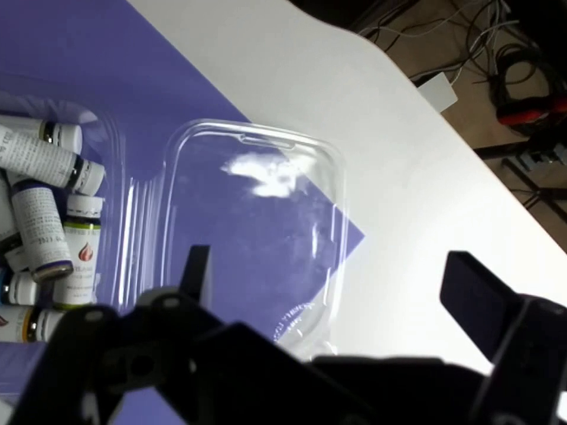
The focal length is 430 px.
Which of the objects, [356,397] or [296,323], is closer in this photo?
[356,397]

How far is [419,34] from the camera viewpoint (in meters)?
1.367

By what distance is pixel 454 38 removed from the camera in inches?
55.01

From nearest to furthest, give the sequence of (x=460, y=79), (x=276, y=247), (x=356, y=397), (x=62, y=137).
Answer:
(x=356, y=397) → (x=62, y=137) → (x=276, y=247) → (x=460, y=79)

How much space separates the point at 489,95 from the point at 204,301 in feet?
4.999

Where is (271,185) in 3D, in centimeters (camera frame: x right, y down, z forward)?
(-1.0, -2.0, 32.6)

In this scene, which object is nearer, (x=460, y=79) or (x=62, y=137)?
(x=62, y=137)

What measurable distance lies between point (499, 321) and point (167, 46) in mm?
269

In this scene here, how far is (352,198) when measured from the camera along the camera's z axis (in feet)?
1.129

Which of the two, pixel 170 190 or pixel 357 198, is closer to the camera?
pixel 170 190

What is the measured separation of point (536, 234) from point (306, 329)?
0.217 meters

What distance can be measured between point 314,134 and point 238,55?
0.081 metres

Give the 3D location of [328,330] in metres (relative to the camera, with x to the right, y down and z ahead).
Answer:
(0.034, 0.093, 0.344)

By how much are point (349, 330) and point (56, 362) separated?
0.287m

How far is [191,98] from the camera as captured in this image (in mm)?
308

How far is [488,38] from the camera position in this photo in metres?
1.422

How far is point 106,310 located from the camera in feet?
0.353

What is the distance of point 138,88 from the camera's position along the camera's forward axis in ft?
0.979

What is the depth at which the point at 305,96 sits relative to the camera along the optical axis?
33.1 centimetres

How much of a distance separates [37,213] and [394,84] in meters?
0.275

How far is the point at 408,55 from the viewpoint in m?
1.365

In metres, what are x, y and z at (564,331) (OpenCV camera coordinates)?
(0.067, 0.029, 0.110)

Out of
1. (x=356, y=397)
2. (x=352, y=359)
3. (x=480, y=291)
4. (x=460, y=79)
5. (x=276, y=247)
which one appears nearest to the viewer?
(x=356, y=397)
